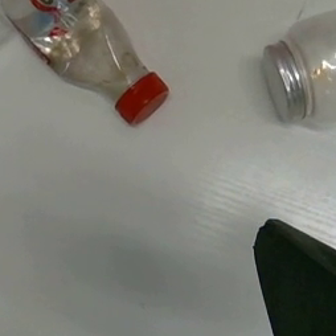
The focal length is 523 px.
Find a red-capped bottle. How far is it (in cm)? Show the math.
Location: (78, 44)
Endpoints: (54, 71), (113, 12)
Apparent size = √((113 − 54)² + (71 − 12)²) = 83 px
Physical size ≈ 6.4 cm
Depth = focal length × physical size / apparent size = 523 × 6.4 / 83 = 40.3 cm
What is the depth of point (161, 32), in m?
0.412
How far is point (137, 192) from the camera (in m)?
0.401
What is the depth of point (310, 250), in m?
0.114
